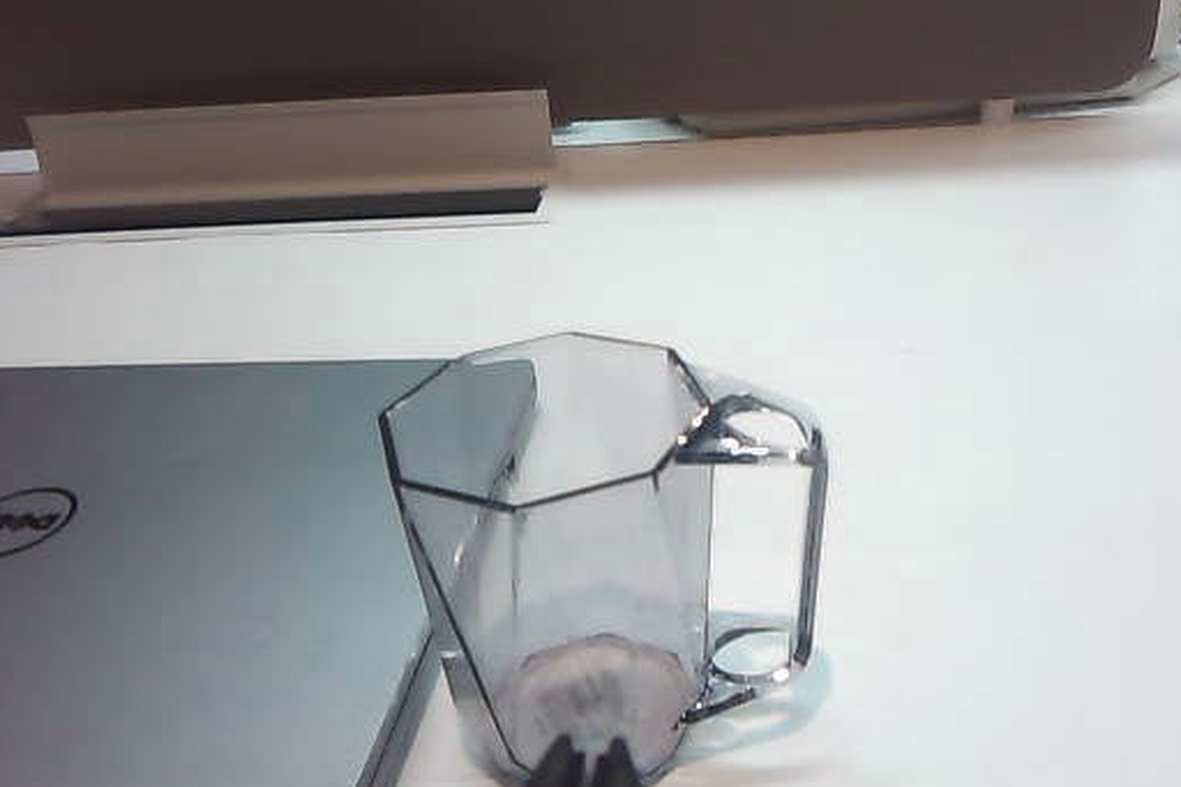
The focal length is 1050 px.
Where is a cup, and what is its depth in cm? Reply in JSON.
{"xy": [552, 462], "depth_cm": 30.8}
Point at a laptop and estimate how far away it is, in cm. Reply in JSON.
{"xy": [194, 663], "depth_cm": 30.6}
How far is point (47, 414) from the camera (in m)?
0.440
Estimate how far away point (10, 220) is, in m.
0.725
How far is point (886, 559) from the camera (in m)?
0.359
